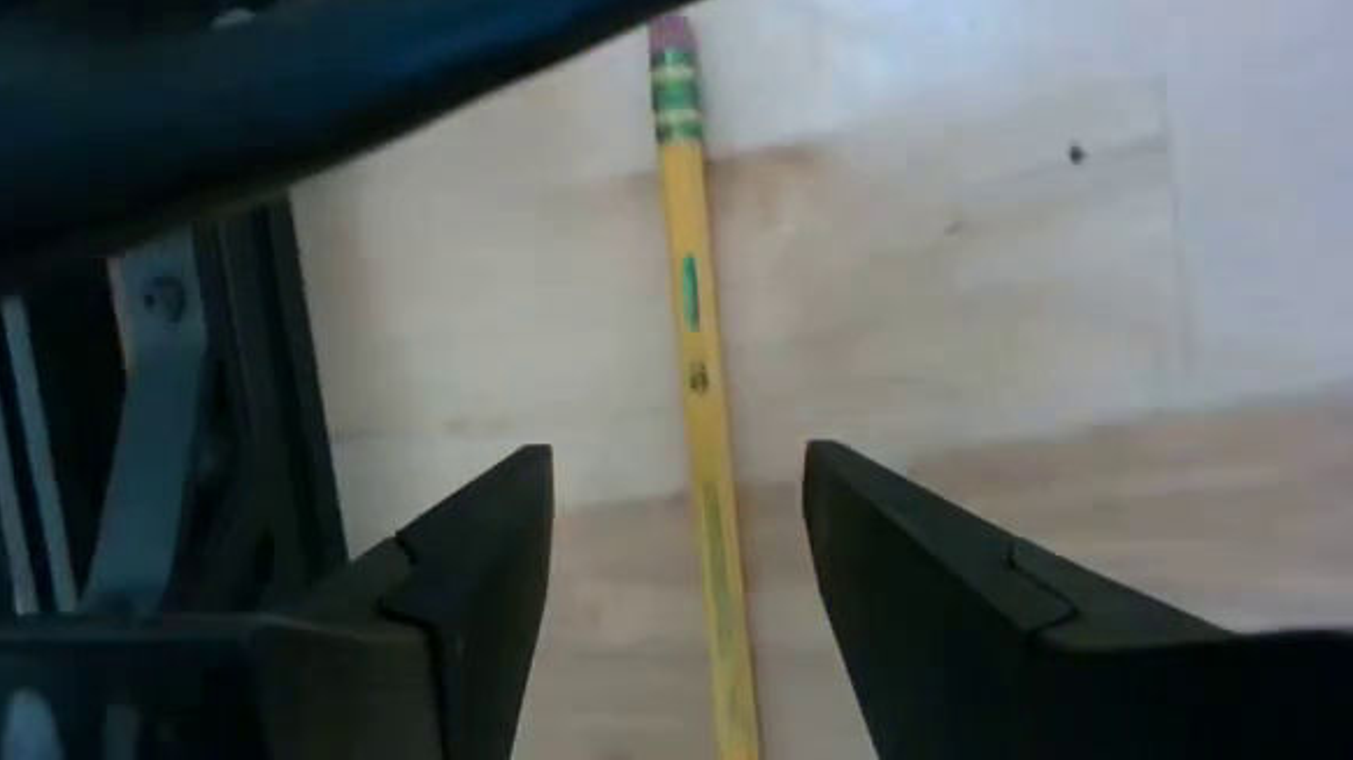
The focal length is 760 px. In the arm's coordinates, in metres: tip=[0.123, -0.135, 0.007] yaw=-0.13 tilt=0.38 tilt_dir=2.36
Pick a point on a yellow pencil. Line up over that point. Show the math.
Yellow pencil: pixel (673, 49)
Where the gripper would land: (711, 445)
Gap right in the image: about -0.008 m
Gap up in the image: about 0.067 m
Image right, in the arm's axes = (cos(yaw), sin(yaw)) = (cos(-0.13), sin(-0.13)) = (0.992, -0.130)
Image up, in the arm's axes = (-sin(yaw), cos(yaw)) = (0.130, 0.992)
Move = gap right * image right + gap up * image up = -0.008 * (0.992, -0.130) + 0.067 * (0.130, 0.992) = (0.001, 0.068) m
Goal = tip + move = (0.123, -0.135) + (0.001, 0.068) = (0.124, -0.067) m
Length of the move = sqrt(0.001^2 + 0.068^2) = 0.068 m
Lined up to begin with (within 0.02 m)? 0.068 >= 0.02, so no
